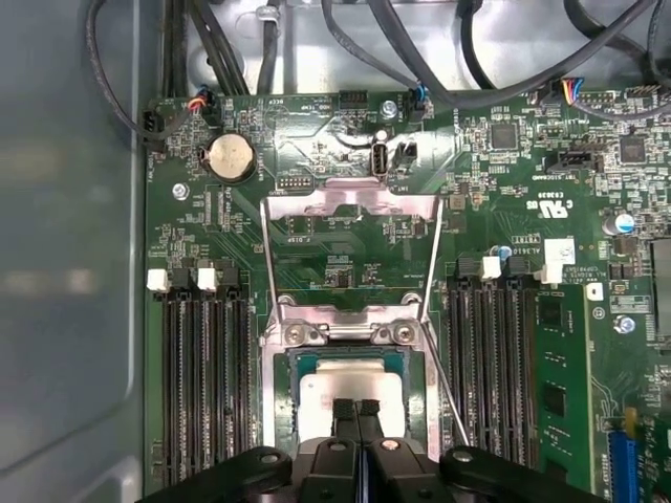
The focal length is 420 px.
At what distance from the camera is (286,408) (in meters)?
0.178

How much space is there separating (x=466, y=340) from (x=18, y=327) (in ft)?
0.522

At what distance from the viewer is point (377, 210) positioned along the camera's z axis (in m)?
0.183

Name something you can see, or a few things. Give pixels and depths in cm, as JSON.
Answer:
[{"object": "cpu cover", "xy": [352, 193], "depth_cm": 18.1}]

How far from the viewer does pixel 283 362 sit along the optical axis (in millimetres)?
179

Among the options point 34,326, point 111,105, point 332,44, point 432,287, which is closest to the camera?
point 34,326

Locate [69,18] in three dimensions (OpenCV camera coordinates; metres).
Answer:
(-0.088, -0.080, 0.138)

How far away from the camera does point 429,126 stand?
188 millimetres

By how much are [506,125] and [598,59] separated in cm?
6.2

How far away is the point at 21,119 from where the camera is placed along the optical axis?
0.376ft

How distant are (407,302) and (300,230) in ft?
0.186

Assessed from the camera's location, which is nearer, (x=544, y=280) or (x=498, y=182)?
(x=544, y=280)

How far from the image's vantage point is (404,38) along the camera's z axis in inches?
5.62

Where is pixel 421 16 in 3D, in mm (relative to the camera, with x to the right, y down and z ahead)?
(44, -119, 204)

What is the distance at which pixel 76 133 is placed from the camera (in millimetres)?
141

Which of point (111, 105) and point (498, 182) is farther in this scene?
point (498, 182)

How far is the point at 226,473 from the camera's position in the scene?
94mm

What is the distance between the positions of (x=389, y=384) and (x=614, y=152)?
0.145m
